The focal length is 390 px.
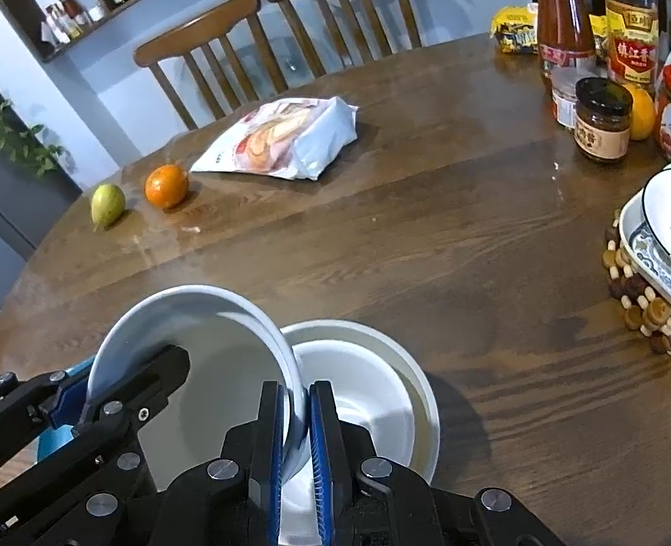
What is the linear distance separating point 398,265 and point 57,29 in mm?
1451

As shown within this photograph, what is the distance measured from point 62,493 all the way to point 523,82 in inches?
22.56

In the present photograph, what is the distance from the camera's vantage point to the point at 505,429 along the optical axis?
0.212 m

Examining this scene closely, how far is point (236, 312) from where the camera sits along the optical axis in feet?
0.422

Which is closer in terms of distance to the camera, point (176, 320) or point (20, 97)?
point (176, 320)

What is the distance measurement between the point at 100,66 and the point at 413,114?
1.348 metres

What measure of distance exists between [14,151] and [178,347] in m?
1.465

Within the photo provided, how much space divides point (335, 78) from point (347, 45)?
685 mm

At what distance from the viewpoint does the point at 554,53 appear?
33.9 cm

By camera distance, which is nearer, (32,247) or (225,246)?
(225,246)

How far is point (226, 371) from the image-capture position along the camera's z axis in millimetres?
159

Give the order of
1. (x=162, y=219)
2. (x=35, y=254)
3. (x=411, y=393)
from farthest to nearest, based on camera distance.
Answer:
1. (x=35, y=254)
2. (x=162, y=219)
3. (x=411, y=393)

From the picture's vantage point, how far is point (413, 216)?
0.344 m

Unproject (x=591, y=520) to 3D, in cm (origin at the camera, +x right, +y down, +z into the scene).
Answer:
(15.3, 13.7, 15.7)

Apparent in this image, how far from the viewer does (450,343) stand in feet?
0.852

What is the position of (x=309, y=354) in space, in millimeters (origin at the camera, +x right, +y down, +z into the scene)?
(-15, 47, 225)

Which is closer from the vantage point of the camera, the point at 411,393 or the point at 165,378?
the point at 165,378

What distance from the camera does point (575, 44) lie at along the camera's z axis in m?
0.319

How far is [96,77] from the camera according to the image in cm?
118.2

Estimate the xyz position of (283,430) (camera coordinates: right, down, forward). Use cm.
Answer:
(-1.3, 4.1, 9.7)

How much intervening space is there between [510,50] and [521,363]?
0.482m

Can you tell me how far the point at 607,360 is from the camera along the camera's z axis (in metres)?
0.212

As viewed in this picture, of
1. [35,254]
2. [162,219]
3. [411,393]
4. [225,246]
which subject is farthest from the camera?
[35,254]
